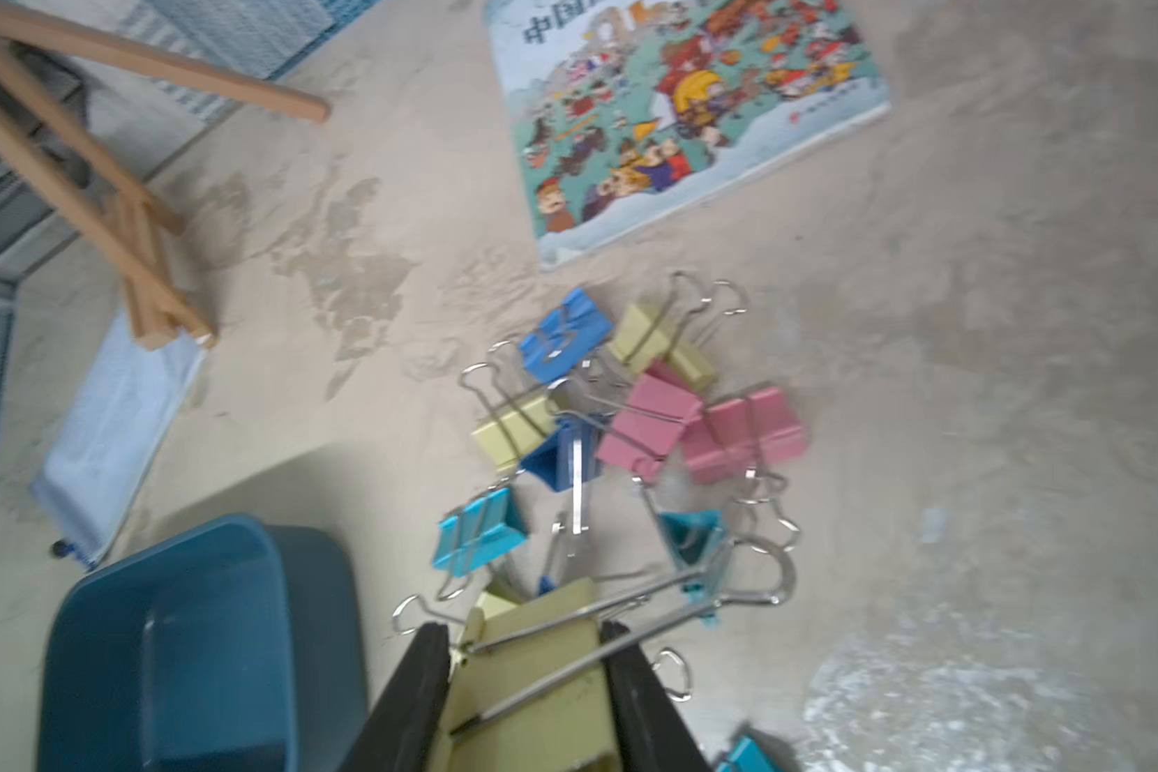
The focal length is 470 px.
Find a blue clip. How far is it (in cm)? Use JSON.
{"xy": [571, 331], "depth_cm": 26.8}
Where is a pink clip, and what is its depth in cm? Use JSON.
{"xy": [716, 445], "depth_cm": 21.9}
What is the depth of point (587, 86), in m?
0.313
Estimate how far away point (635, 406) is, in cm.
22.8
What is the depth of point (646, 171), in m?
0.281
